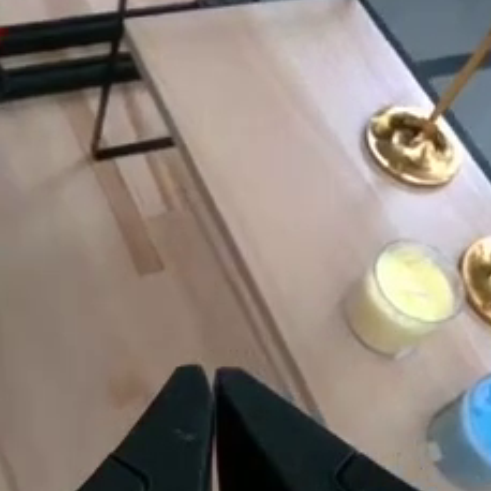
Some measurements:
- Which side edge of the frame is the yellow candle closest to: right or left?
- right
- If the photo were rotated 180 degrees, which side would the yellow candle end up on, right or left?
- left
